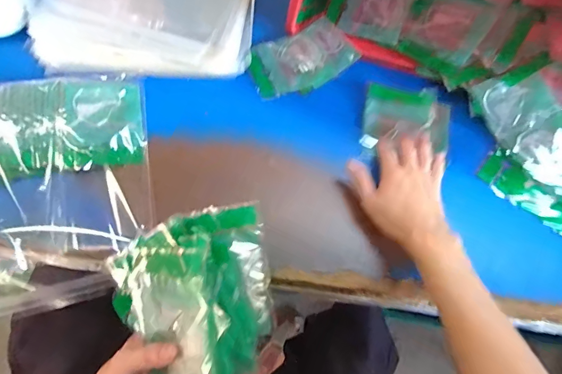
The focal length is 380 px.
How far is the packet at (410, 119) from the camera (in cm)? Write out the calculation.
Edge pixels: (362, 118), (450, 118)
Actual size ≈ 13.5 cm
Size in pixels = 450 - 362 = 88 px
Distance from the camera = focal length × actual size / size in pixels = 380 × 13.5 / 88 = 58.3 cm
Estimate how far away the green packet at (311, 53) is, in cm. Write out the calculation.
Edge pixels: (252, 81), (348, 41)
Actual size ≈ 17.3 cm
Size in pixels = √((348 - 252)² + (81 - 41)²) = 104 px
Distance from the camera = focal length × actual size / size in pixels = 380 × 17.3 / 104 = 63.2 cm
